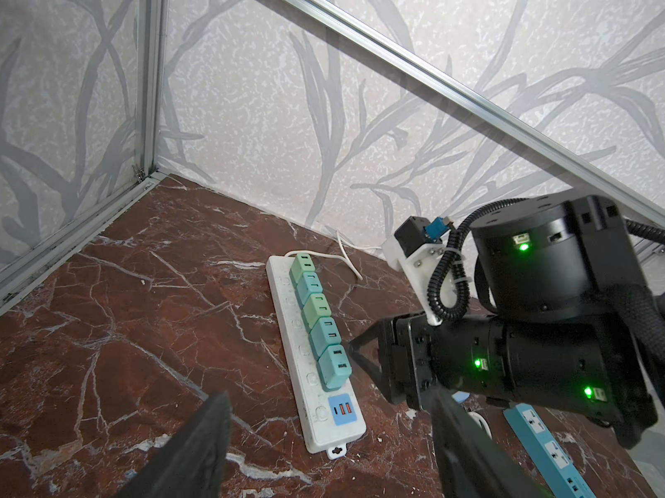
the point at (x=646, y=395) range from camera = 157 mm
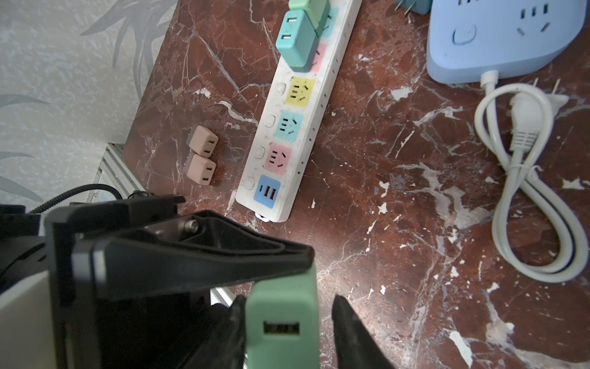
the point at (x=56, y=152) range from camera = 516 mm
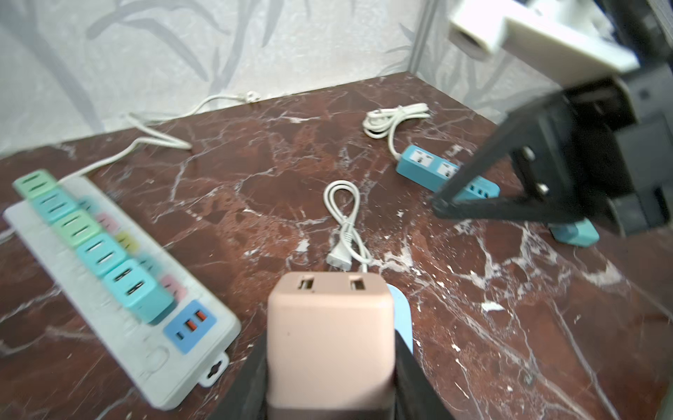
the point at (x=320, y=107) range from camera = 547 mm
